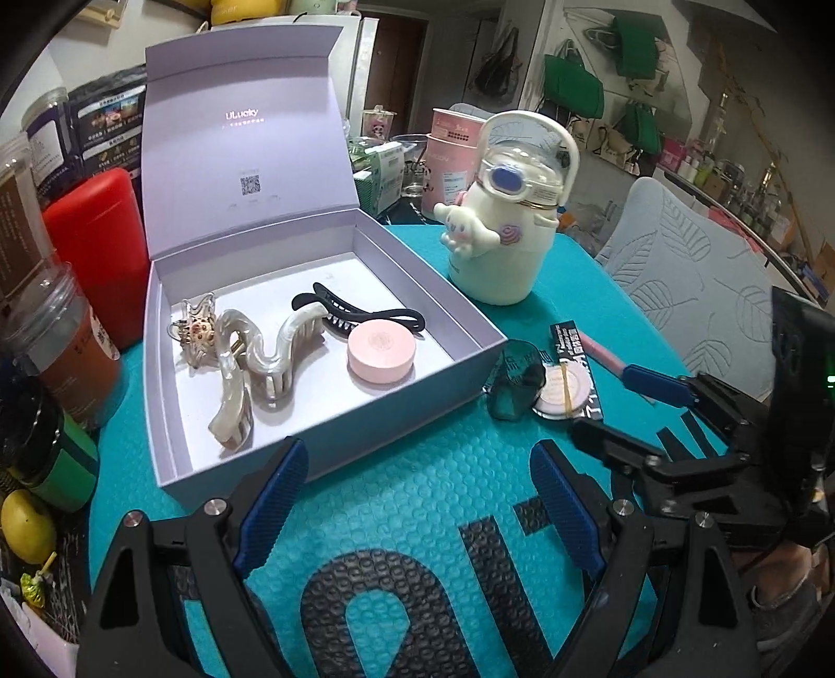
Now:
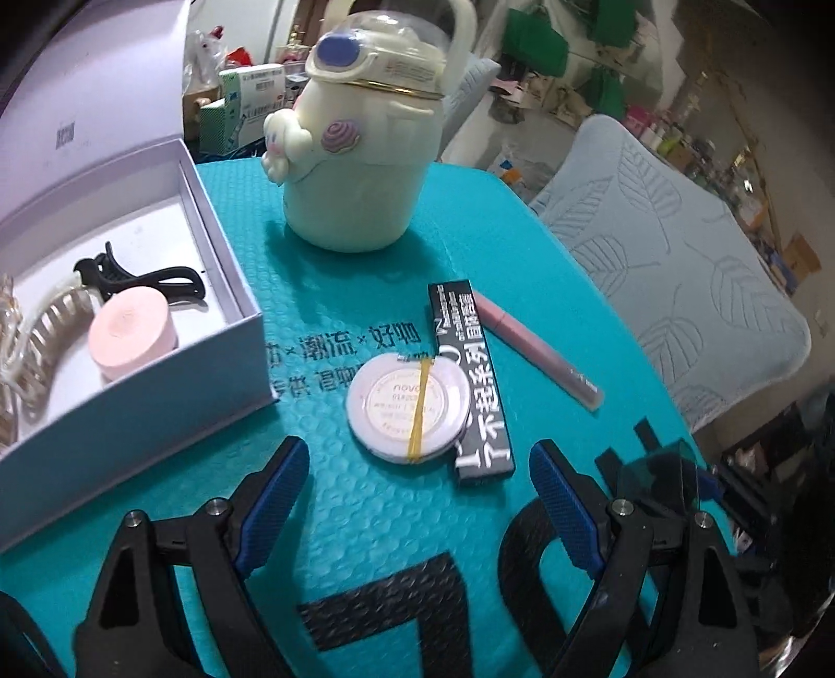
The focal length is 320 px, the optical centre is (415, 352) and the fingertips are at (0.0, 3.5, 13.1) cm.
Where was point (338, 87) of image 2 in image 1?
[508, 204]
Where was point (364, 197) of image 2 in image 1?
[515, 271]
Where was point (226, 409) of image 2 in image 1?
[454, 401]
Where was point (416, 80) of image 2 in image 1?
[548, 199]
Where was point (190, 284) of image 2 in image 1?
[414, 321]
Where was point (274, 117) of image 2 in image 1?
[454, 211]
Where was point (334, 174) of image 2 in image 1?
[499, 256]
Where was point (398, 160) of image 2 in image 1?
[536, 249]
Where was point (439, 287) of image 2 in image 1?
[556, 326]
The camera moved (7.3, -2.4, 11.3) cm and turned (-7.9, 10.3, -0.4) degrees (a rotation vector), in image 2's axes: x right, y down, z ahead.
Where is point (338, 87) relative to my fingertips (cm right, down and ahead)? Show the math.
Same point in image 1: (508, 204)
Lens distortion: too large to triangulate
Depth by eye ~ 11.4 cm
Right of the camera ~ -3.8 cm
Down from the camera ~ -13.1 cm
Offset = (right, down, depth) - fingertips = (-3.8, -13.1, 11.4) - (0.0, 3.5, 13.1) = (-3.8, -16.6, -1.7) cm
Between the fingers? no
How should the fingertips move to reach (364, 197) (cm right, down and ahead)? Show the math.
Same point in image 1: (515, 271)
Lens distortion: too large to triangulate
Depth by eye ~ 16.8 cm
Right of the camera ~ -3.0 cm
Down from the camera ~ -9.0 cm
Offset = (right, down, depth) - fingertips = (-3.0, -9.0, 16.8) - (0.0, 3.5, 13.1) = (-3.0, -12.5, 3.7) cm
Between the fingers? no
